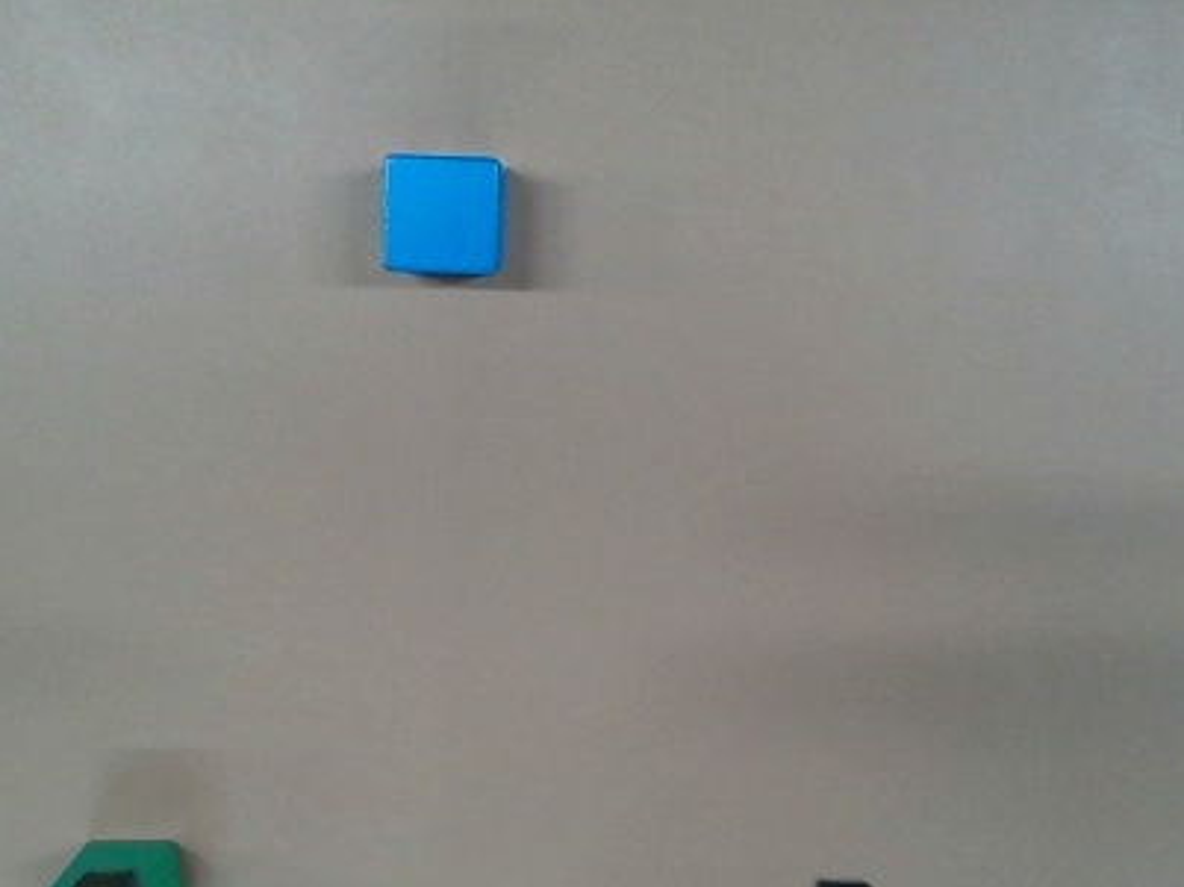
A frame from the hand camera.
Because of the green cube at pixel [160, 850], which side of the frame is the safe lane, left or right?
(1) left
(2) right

2

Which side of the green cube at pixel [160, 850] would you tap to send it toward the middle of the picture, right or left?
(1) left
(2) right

1

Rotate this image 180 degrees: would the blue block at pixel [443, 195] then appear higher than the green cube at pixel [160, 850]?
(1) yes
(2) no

2

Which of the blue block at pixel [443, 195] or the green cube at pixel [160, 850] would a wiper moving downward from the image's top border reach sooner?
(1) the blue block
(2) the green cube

1

